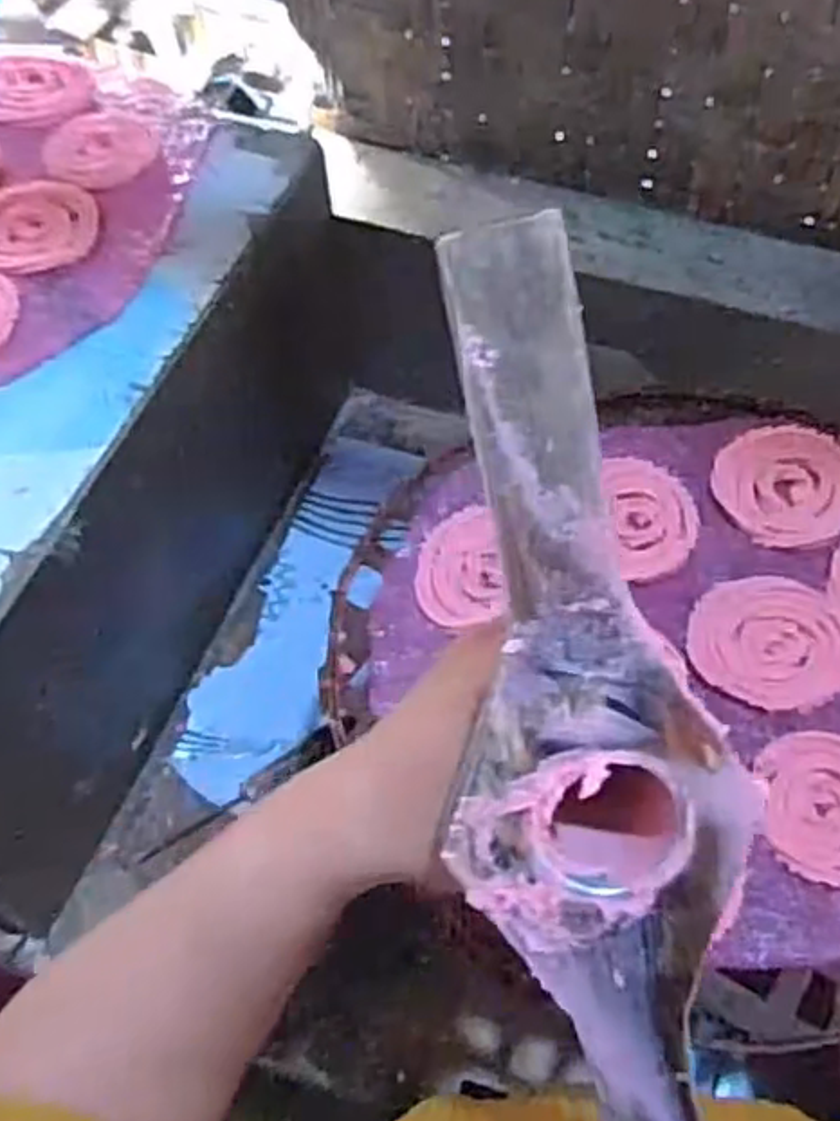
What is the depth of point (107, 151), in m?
0.686
